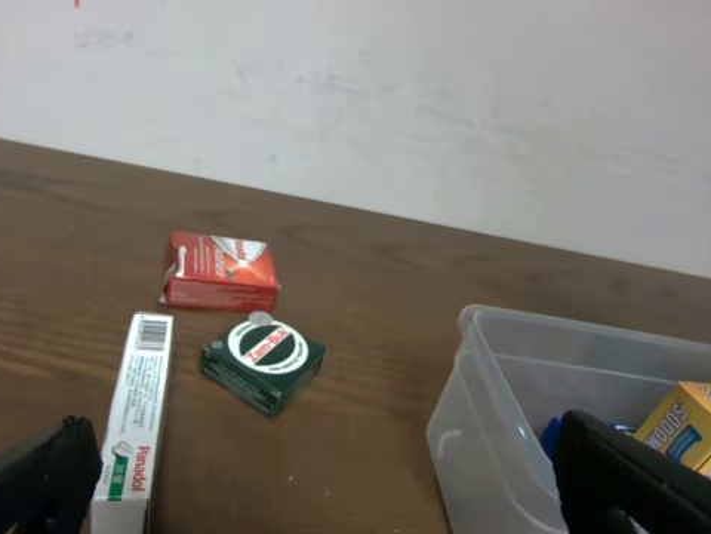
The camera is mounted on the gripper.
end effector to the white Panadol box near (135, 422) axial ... 0.10 meters.
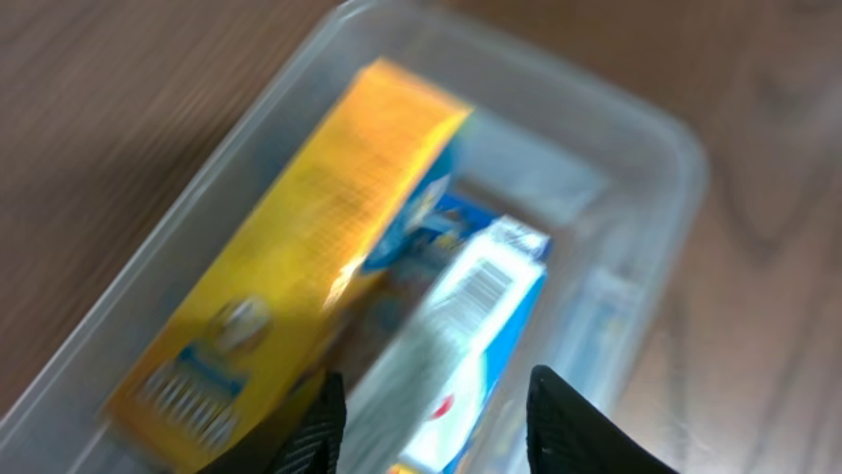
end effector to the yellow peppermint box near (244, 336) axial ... 0.03 meters.
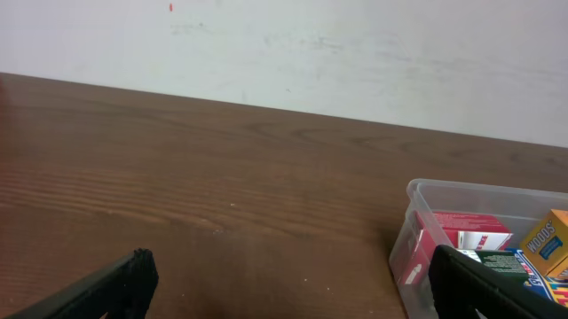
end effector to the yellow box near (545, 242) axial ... 0.15 meters.
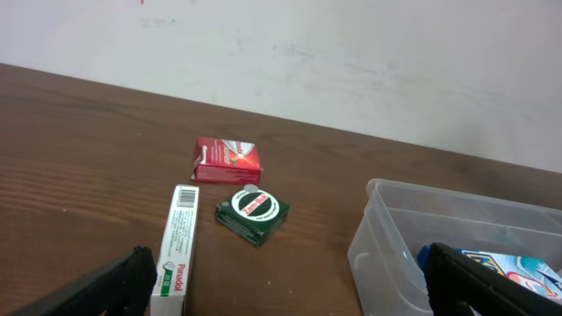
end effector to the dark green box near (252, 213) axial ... 0.19 meters.
